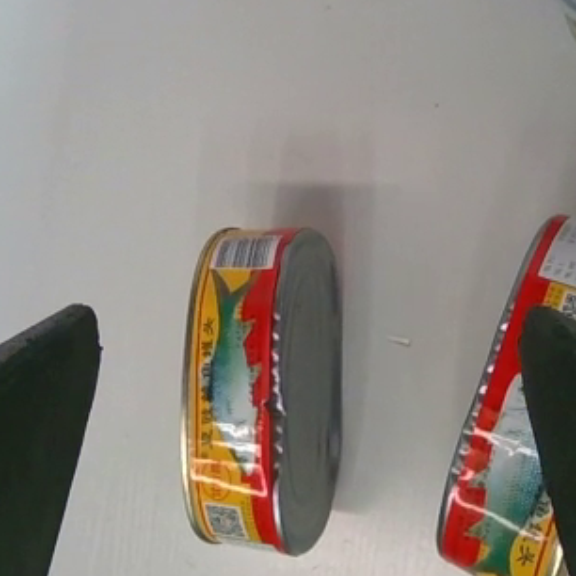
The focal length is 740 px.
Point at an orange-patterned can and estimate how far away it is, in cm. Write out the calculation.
Position in the image: (262, 337)
Endpoints: (261, 230), (261, 546)
Span in pixels = 546 - 230 = 316 px
True span ~ 13.5 cm
Distance from the camera = focal length * true span / span in pixels = 740 * 13.5 / 316 = 31.6 cm
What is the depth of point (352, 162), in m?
0.37
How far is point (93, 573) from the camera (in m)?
0.41
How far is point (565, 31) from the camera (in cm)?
33.2
